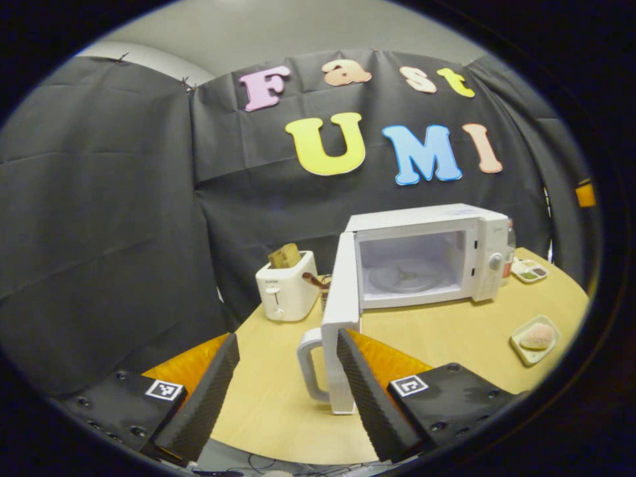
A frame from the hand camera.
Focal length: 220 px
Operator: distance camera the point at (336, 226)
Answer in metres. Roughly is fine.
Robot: 0.88
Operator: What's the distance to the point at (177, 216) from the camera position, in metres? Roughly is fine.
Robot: 0.71
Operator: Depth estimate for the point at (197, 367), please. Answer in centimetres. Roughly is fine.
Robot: 8
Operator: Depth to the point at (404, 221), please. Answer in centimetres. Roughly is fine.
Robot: 50
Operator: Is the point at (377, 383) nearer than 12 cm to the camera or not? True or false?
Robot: True.
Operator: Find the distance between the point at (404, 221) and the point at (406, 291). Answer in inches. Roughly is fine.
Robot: 9
